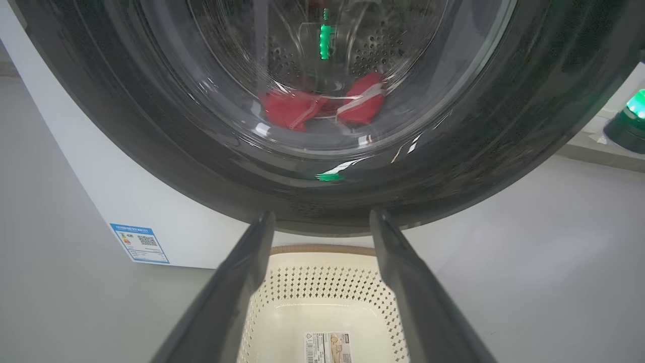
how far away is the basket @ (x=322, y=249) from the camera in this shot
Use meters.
0.403

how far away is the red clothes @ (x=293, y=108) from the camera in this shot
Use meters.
0.312

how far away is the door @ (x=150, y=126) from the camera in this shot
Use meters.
0.237

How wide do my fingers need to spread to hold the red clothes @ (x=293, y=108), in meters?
0.066

